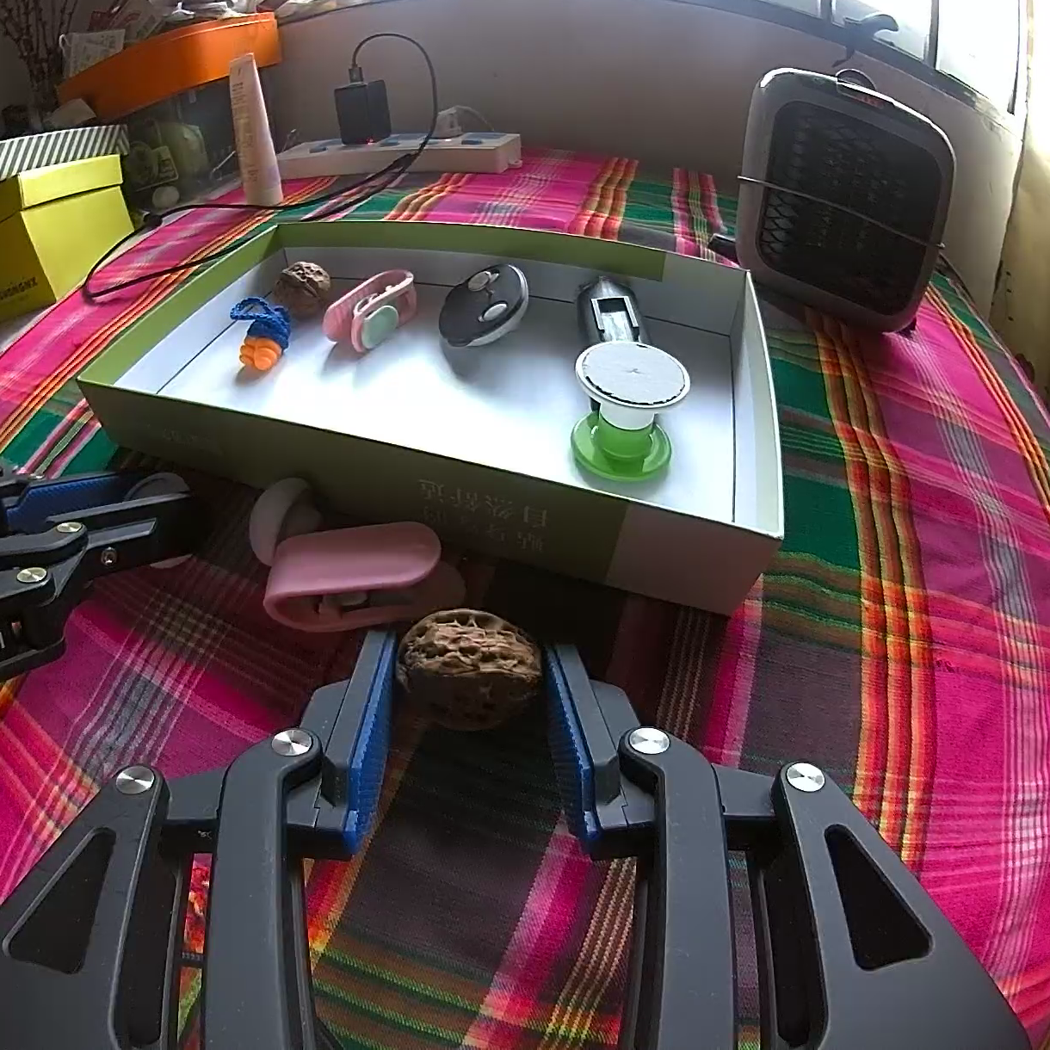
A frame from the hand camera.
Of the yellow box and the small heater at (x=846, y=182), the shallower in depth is the small heater.
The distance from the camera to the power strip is 15.1 in.
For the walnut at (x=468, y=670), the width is 1.1 in.
